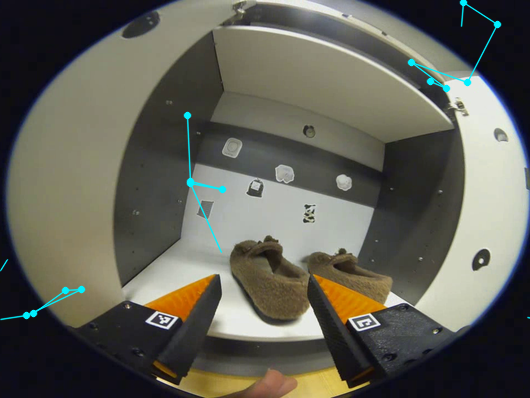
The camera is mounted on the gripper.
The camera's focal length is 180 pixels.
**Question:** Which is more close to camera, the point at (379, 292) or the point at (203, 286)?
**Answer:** point at (203, 286)

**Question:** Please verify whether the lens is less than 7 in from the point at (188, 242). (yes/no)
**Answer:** No.

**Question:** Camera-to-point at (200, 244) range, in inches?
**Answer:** 15.5

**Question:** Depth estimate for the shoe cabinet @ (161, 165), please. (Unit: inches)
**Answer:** 8.5

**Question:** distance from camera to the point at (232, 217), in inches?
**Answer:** 15.5

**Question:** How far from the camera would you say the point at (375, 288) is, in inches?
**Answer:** 6.9

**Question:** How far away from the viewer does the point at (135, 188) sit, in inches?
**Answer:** 6.4

